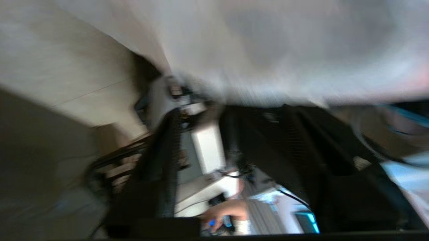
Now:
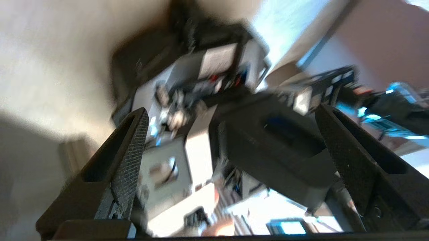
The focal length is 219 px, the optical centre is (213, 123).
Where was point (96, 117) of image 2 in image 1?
[119, 106]
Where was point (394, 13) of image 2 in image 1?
out of view
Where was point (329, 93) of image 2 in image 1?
hidden
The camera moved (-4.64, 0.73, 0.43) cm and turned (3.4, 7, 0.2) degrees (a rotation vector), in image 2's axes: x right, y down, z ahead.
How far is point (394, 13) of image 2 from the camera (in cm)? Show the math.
Match in image 1: out of view, so can't triangulate
Depth by eye: about 102.9 cm
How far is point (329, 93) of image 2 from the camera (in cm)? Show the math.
Match in image 1: hidden, so can't triangulate
Depth by eye: about 65.0 cm
